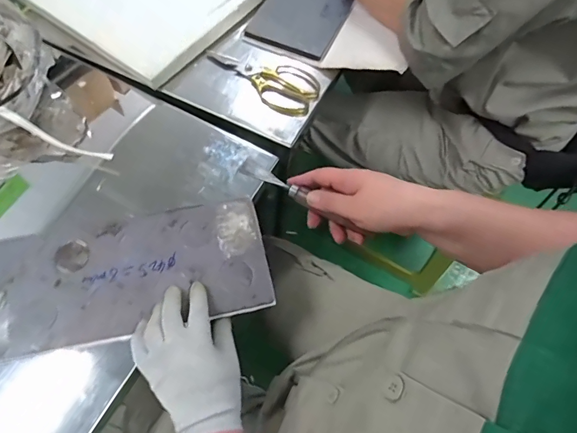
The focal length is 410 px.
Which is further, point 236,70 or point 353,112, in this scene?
point 353,112

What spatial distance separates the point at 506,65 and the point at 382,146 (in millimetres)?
245

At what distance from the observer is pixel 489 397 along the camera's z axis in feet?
0.738

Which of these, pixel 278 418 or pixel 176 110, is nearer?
pixel 278 418

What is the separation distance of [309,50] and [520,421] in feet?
1.988

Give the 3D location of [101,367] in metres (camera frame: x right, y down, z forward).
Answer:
(-0.208, 0.167, 0.438)

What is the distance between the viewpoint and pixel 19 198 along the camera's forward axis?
97.3cm

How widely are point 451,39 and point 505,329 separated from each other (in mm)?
400

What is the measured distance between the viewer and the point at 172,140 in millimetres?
587

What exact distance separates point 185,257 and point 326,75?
0.377 metres

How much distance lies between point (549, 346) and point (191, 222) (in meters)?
0.406

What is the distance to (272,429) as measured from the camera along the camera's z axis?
494 mm

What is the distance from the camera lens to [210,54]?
66.2 cm

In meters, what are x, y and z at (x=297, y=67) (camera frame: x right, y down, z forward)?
(0.014, -0.243, 0.663)

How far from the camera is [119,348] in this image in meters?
0.449

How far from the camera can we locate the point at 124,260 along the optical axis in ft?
1.606

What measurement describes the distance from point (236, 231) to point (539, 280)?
34.3cm

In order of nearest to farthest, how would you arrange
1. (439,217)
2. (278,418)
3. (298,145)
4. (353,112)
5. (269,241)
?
(439,217), (278,418), (269,241), (353,112), (298,145)

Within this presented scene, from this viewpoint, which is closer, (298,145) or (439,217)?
(439,217)

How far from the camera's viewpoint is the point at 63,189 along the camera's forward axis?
1026mm

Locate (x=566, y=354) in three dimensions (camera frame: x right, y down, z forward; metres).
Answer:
(0.141, 0.070, 0.215)

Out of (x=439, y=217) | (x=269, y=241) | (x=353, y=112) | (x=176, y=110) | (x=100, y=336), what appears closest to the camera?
(x=439, y=217)

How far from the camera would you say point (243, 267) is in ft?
1.633
